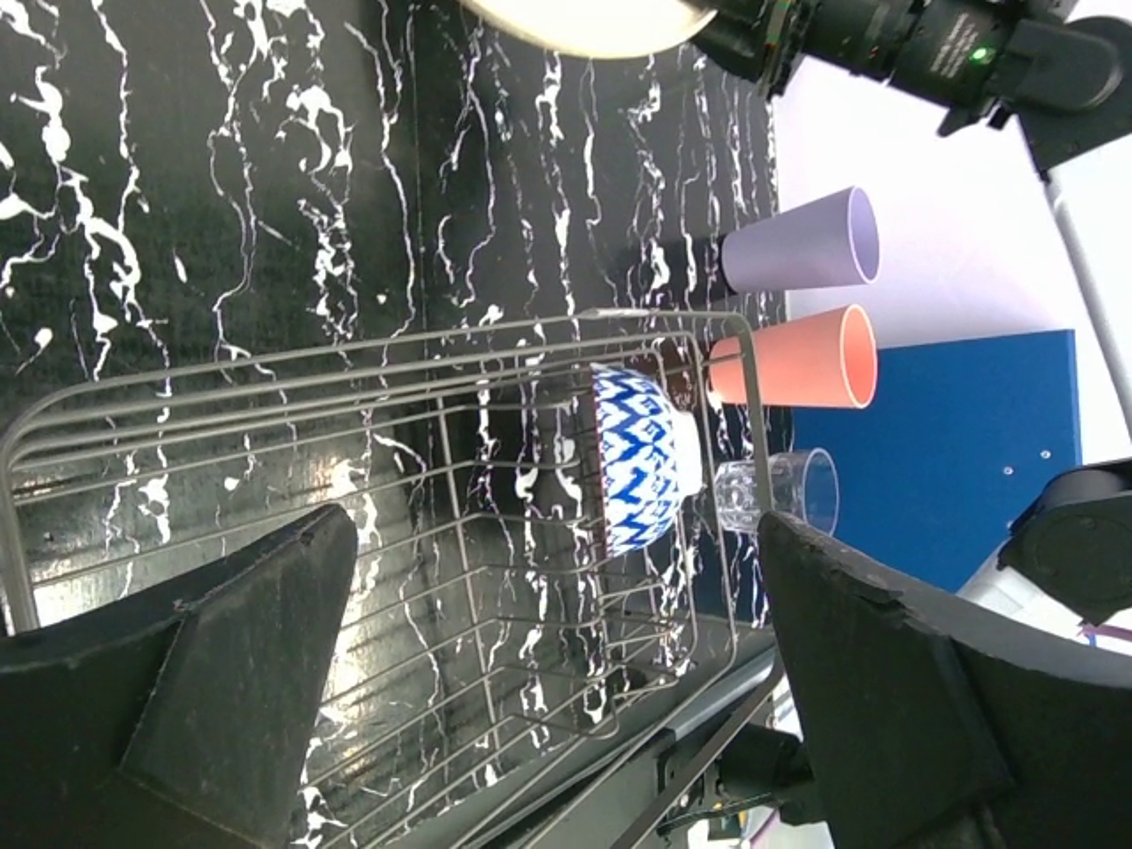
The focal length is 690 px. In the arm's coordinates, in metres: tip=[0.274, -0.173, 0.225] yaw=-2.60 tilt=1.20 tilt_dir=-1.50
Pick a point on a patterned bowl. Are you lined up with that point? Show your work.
Patterned bowl: pixel (646, 437)
Where the gripper would land if lowered straight down: (174, 510)
Gap right in the picture ≈ 0.186 m
Gap up in the picture ≈ 0.041 m
Picture right, in the arm's axes = (cos(yaw), sin(yaw)) = (cos(-2.60), sin(-2.60)) = (-0.857, -0.516)
Picture up, in the arm's axes = (-sin(yaw), cos(yaw)) = (0.516, -0.857)
Move = gap right · picture right + gap up · picture up = 0.186 · (-0.857, -0.516) + 0.041 · (0.516, -0.857) = (-0.138, -0.131) m
Goal = tip + move = (0.274, -0.173) + (-0.138, -0.131) = (0.136, -0.304) m
Length of the move = √((-0.138)² + (-0.131)²) = 0.190 m
Lined up (within 0.02 m)? 0.190 ≥ 0.02, so no
